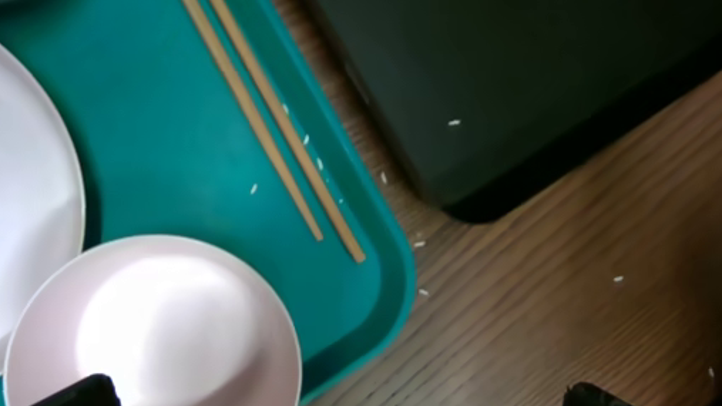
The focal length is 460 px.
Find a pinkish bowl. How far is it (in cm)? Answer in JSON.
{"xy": [155, 358], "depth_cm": 23.3}
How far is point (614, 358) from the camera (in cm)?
28.4
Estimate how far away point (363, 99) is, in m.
0.23
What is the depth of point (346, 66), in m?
0.23
